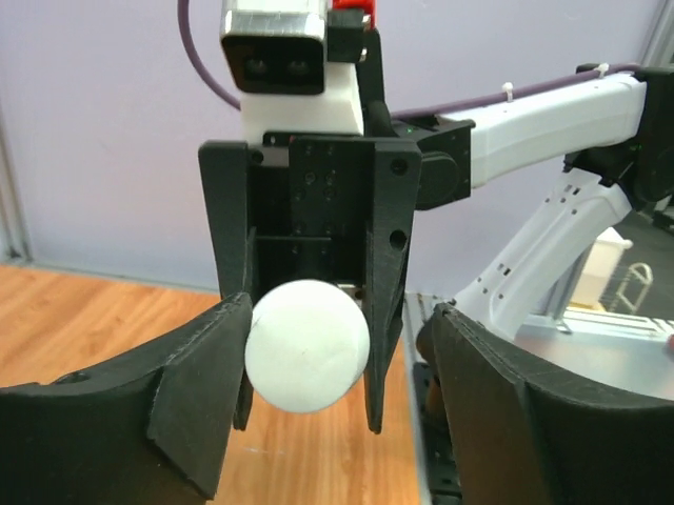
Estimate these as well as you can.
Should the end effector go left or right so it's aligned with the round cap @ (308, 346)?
Left.
